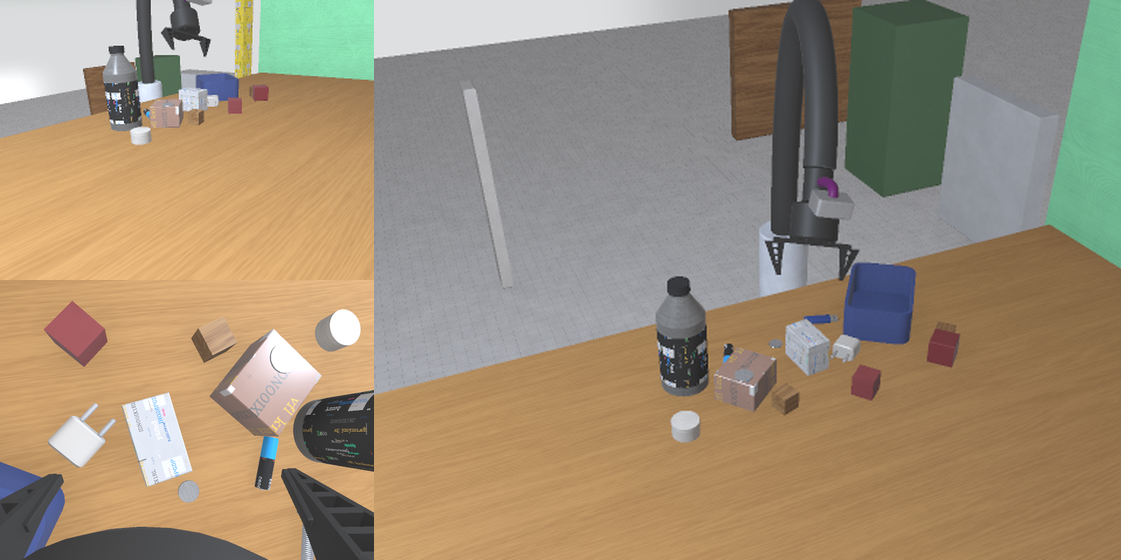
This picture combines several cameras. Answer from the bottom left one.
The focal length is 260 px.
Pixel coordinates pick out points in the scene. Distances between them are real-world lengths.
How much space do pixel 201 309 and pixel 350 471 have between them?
9.20 inches

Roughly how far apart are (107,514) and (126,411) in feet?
0.33

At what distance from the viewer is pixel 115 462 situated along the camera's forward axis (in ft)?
0.75

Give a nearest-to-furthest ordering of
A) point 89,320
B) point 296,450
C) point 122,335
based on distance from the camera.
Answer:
point 89,320 → point 122,335 → point 296,450

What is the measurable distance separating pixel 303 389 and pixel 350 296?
15.6 cm

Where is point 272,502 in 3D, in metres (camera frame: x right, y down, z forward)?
(0.085, 0.083, 0.261)

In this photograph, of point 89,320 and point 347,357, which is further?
point 347,357

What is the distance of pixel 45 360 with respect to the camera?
0.722ft

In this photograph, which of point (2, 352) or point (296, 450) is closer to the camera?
point (2, 352)

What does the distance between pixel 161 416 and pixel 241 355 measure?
4.69 inches

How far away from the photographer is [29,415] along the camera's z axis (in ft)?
0.71

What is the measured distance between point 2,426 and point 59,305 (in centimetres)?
11.2

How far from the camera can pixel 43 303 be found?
0.22m

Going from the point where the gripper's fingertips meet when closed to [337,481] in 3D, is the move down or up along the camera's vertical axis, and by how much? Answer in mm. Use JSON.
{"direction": "down", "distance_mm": 43}

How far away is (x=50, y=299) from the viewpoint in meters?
0.22

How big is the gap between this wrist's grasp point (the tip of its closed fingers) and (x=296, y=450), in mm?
204

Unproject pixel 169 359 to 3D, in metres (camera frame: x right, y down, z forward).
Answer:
(-0.016, -0.056, 0.244)

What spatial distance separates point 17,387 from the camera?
21.4 centimetres

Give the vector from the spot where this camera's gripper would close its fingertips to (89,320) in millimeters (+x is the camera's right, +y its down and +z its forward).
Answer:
(-68, -98, 95)

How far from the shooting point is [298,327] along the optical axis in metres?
0.28

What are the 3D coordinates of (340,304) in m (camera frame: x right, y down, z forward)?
(0.170, -0.129, 0.289)

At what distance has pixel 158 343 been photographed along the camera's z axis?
242 mm

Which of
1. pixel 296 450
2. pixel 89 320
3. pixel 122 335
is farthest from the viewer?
pixel 296 450

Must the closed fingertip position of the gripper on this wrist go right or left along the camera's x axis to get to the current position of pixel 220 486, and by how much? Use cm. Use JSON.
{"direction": "right", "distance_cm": 3.9}

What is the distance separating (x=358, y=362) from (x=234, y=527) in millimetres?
226

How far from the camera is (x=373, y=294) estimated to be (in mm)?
300
